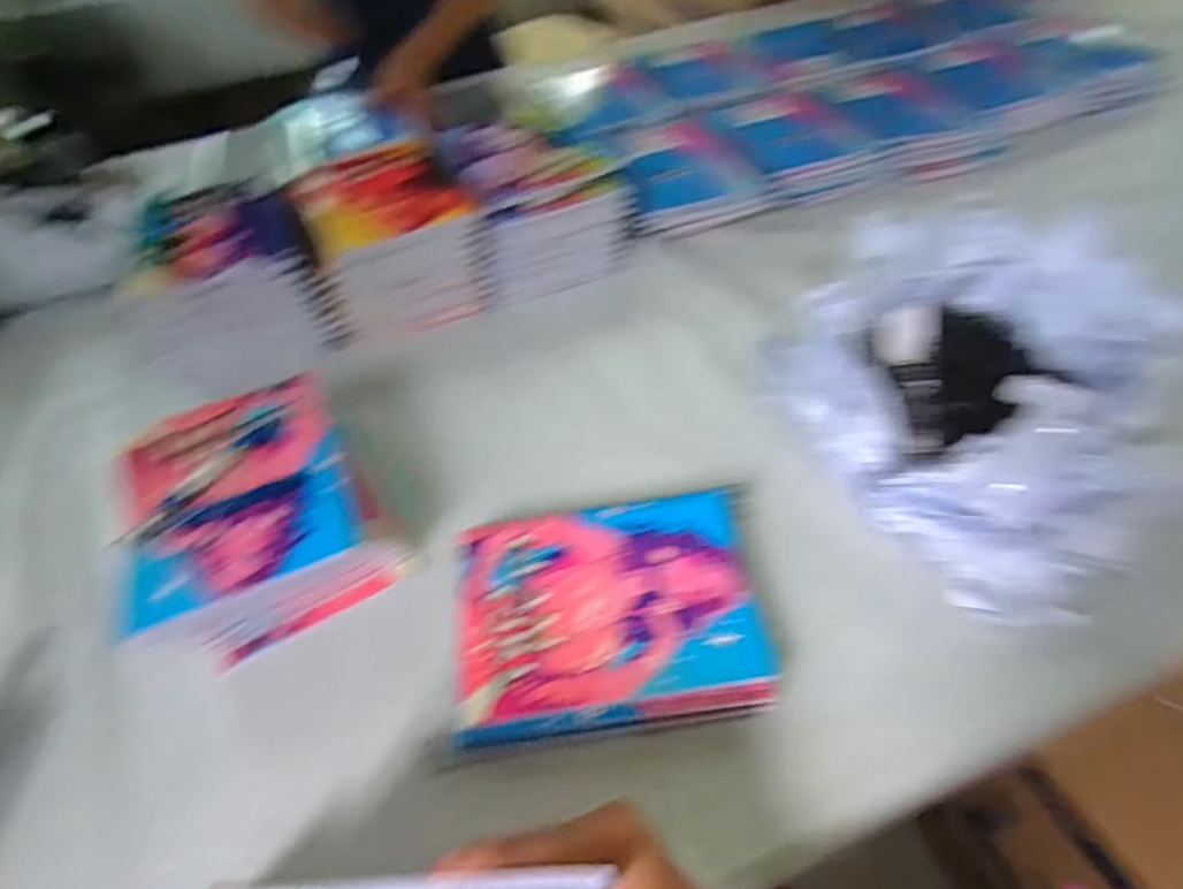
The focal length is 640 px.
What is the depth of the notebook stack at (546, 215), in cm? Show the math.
Opposite edges: (499, 123), (559, 294)
True size ~ 21.1 cm
Size in the image = sqrt((559 - 499)**2 + (294 - 123)**2) = 181 px
Distance from the camera = focal length * true size / size in the image = 640 * 21.1 / 181 = 74.6 cm
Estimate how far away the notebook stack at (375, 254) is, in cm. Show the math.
Opposite edges: (365, 149), (426, 330)
True size ~ 21.2 cm
Size in the image = sqrt((426 - 365)**2 + (330 - 149)**2) = 191 px
Distance from the camera = focal length * true size / size in the image = 640 * 21.2 / 191 = 71.0 cm
